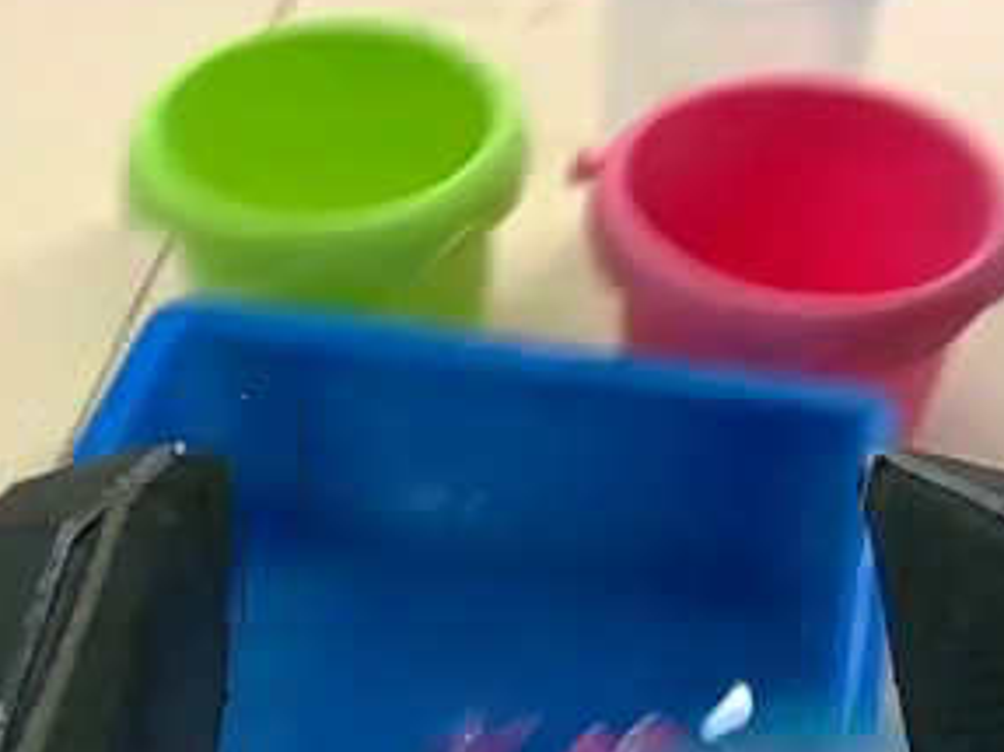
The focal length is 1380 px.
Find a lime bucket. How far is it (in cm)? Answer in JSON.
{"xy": [390, 127], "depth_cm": 43.2}
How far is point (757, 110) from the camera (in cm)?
40.6
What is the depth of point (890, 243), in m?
0.407
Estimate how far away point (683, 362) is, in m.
0.360
